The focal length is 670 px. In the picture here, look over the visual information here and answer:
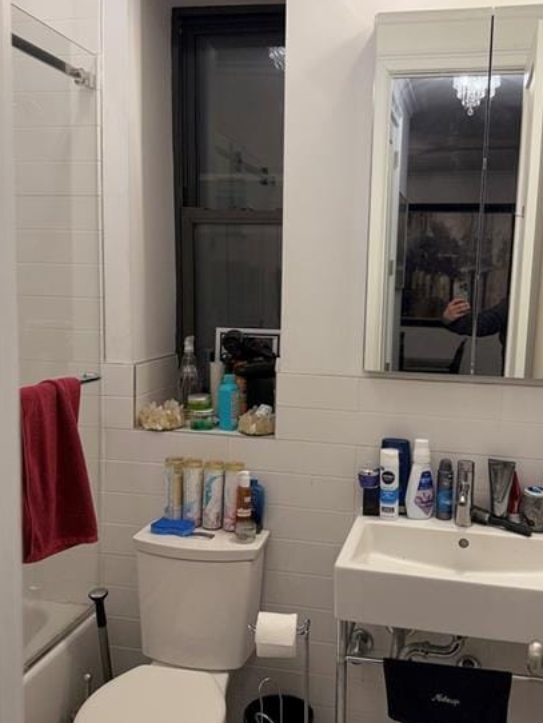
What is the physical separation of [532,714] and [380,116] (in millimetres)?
1775

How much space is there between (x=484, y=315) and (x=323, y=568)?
899 millimetres

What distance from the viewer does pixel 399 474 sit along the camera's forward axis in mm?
1884

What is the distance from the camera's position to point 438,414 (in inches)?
75.5

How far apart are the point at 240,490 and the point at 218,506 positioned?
106mm

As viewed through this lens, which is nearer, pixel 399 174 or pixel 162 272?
pixel 399 174

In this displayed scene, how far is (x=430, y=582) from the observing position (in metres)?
1.54

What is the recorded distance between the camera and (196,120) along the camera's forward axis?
2.37m

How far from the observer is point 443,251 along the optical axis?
1.87 metres

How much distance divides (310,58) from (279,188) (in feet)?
1.56

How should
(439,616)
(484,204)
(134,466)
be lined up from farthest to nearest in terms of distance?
(134,466), (484,204), (439,616)

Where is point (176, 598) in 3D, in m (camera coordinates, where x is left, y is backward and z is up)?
(0.27, -1.95, -0.69)

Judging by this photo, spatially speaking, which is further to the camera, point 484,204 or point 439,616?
point 484,204

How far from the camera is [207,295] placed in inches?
94.2

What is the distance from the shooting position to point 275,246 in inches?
90.3

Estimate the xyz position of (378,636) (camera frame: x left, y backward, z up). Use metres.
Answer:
(-0.32, -1.98, -0.83)

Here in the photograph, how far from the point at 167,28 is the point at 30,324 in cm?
112

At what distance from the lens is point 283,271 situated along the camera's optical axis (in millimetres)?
1989

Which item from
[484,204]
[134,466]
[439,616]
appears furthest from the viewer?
[134,466]

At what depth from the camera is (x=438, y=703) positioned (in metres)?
1.66

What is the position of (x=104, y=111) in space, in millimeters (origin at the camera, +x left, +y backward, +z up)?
(505, -2079, 761)

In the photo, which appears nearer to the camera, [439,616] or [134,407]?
[439,616]

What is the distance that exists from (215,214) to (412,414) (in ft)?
3.24
